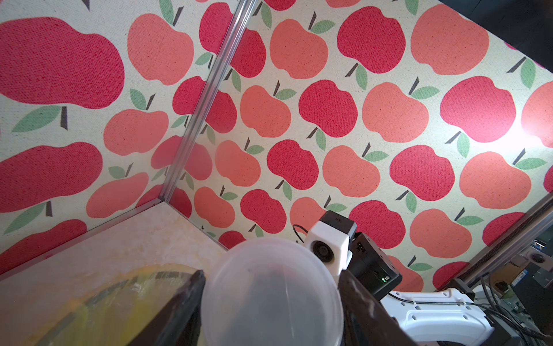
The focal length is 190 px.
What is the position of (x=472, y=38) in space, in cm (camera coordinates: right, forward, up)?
(51.5, 49.7, 31.6)

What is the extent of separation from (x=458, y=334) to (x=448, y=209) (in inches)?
16.85

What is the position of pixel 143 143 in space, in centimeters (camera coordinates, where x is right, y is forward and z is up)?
(-37.3, 55.8, 7.0)

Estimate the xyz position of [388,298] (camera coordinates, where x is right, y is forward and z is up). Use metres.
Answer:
(0.179, 0.298, -0.187)

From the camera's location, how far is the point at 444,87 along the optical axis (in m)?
0.531

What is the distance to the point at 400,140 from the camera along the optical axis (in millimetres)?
582

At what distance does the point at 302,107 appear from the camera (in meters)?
0.624

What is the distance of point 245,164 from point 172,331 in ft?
2.142

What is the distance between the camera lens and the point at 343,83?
584 mm

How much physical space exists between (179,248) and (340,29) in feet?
2.613

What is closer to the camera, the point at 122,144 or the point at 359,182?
the point at 122,144

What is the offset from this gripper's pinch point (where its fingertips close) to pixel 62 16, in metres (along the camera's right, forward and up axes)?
(-0.311, 0.190, 0.262)

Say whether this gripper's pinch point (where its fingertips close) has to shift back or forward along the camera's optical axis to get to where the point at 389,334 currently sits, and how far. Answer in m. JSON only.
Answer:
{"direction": "back", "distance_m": 0.036}

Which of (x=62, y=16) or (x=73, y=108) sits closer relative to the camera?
(x=62, y=16)

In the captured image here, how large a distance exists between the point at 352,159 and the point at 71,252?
0.784m

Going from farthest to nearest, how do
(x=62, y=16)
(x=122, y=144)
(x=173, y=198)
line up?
(x=173, y=198) → (x=122, y=144) → (x=62, y=16)

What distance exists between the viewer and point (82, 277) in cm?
43.4

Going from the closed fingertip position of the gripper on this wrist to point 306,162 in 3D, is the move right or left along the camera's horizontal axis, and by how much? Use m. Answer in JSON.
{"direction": "right", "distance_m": 0.113}

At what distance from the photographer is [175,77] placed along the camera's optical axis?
534 millimetres

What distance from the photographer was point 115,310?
0.705 ft

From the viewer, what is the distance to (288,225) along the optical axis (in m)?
0.720

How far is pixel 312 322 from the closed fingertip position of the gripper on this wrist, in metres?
0.024

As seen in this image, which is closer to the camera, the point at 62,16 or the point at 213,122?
the point at 62,16

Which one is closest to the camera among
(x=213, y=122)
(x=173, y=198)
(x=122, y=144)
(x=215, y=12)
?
(x=122, y=144)

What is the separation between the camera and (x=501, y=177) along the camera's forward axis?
55.3 centimetres

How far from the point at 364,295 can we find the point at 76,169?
0.580m

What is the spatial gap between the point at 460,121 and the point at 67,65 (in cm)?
89.4
